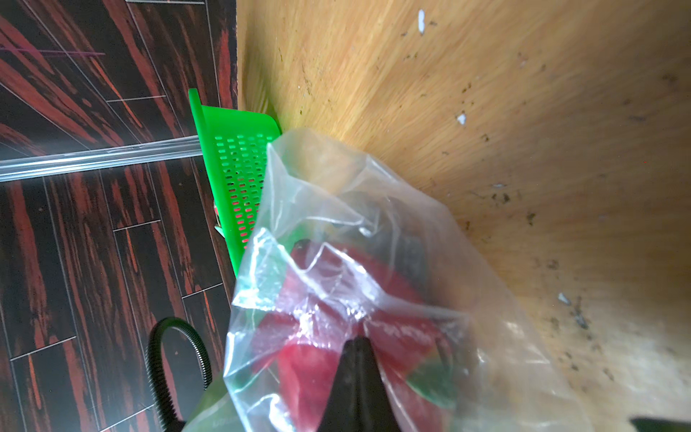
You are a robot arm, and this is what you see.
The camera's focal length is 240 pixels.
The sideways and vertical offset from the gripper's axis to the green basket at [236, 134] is 140 mm left and 38 mm up.
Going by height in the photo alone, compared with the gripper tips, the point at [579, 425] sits lower.
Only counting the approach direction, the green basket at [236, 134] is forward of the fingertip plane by 238 mm.
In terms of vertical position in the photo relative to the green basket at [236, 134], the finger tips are further down.
